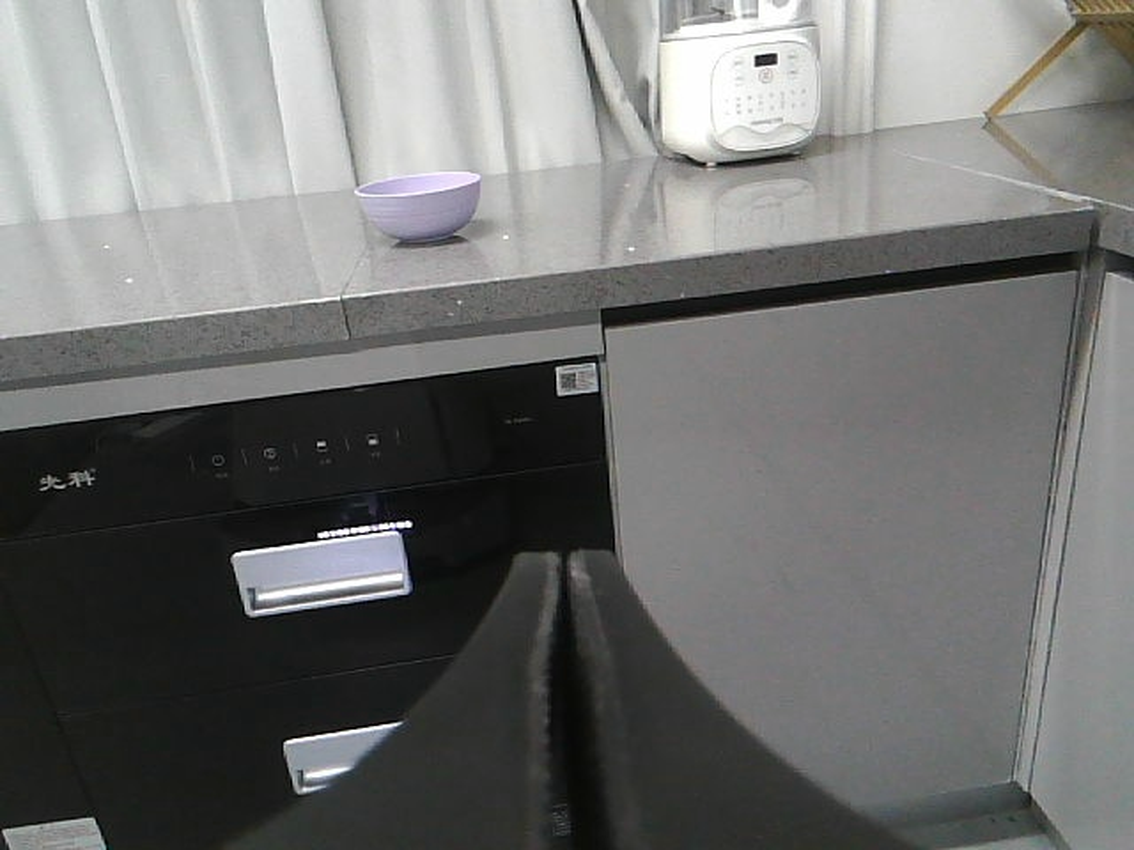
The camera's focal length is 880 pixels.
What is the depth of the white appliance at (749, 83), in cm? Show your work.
Real span ≈ 22.0 cm
Opposite edges: (660, 83), (819, 83)
Span in the image = 819 - 660 = 159 px
Distance = focal length × real span / span in the image = 880 × 22.0 / 159 = 121.8 cm
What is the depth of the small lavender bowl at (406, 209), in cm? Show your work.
Real span ≈ 11.5 cm
Opposite edges: (366, 215), (477, 201)
Span in the image = √((477 - 366)² + (215 - 201)²) = 112 px
Distance = focal length × real span / span in the image = 880 × 11.5 / 112 = 90.4 cm
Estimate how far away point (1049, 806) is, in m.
1.038
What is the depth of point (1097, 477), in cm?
87.6
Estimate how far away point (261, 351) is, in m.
0.785
